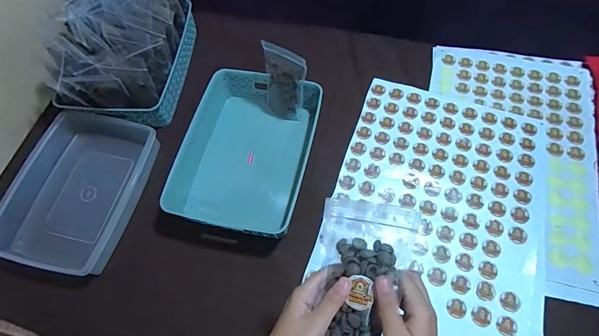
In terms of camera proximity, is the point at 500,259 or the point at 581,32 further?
the point at 581,32

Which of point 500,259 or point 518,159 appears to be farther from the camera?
point 518,159

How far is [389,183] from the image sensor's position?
673 millimetres

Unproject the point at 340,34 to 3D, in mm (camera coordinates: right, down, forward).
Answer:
(99, -323, 847)

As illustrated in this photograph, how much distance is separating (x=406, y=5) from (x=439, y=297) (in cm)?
62.1

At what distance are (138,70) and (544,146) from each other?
79.5 cm

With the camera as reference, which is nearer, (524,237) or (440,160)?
(524,237)

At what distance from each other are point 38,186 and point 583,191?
1.031 metres

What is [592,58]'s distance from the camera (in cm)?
74.2

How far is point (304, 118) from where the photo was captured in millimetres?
746

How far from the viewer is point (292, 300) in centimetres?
36.0

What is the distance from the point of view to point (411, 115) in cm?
73.2

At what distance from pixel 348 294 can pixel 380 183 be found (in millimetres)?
351

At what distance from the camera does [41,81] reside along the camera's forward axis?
85.4cm

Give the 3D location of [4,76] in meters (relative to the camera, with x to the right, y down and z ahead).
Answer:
(-0.625, -0.193, 0.742)

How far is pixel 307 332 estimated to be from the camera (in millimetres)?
336

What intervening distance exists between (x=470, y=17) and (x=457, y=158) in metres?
0.334

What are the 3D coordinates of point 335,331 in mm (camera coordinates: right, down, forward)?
(37, 168, 360)

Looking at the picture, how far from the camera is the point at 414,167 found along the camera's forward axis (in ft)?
2.237

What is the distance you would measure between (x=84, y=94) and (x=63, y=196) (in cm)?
20.7

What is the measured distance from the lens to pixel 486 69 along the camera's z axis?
77.7cm
